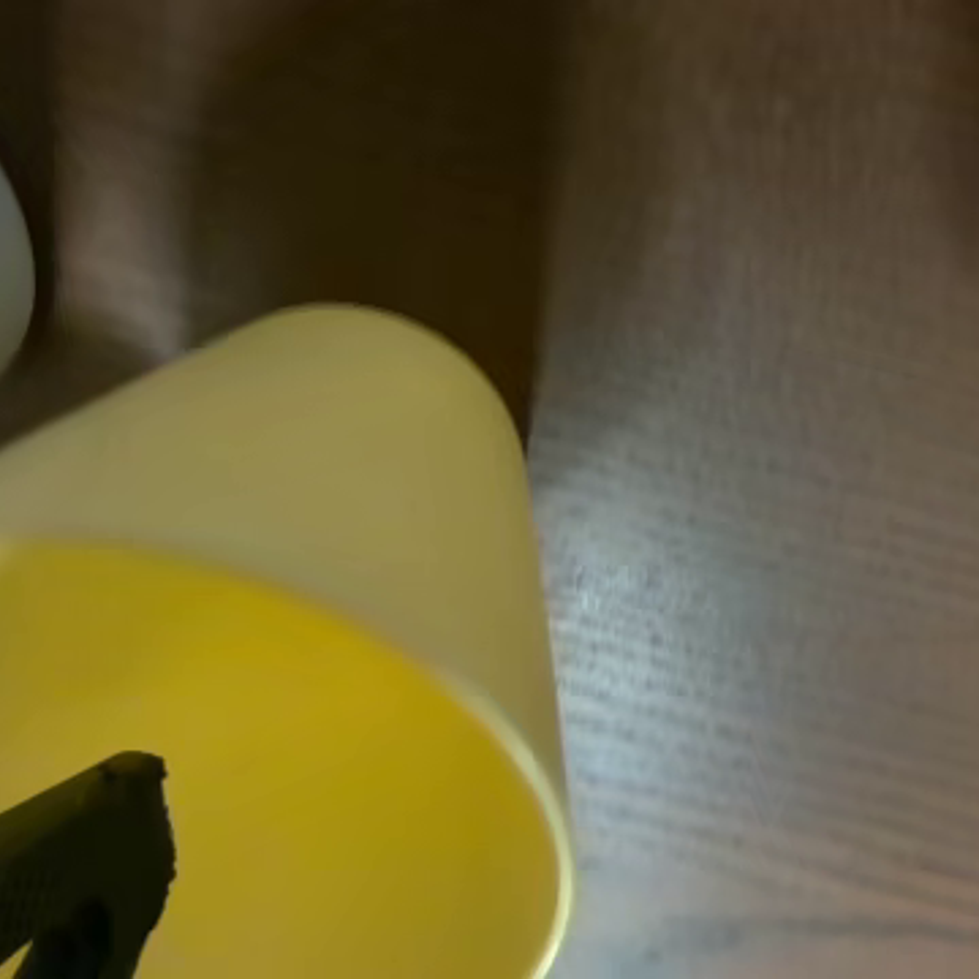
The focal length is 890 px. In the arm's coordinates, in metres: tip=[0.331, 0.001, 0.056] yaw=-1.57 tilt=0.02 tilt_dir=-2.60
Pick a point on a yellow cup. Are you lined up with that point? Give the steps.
Yellow cup: pixel (240, 501)
Going straight down, the gripper lands at: (576, 509)
Offset right in the picture ≈ -0.027 m
Offset up in the picture ≈ 0.040 m
Picture right, in the arm's axes = (cos(yaw), sin(yaw)) = (cos(-1.57), sin(-1.57)) = (0.001, -1.000)
Picture up, in the arm's axes = (-sin(yaw), cos(yaw)) = (1.000, 0.001)
Move = offset right × picture right + offset up × picture up = -0.027 × (0.001, -1.000) + 0.040 × (1.000, 0.001) = (0.040, 0.027) m
New position = tip + move = (0.331, 0.001) + (0.040, 0.027) = (0.371, 0.028) m
Length of the move = √(0.040² + 0.027²) = 0.048 m
Lined up (within 0.02 m)? 0.048 ≥ 0.02, so no
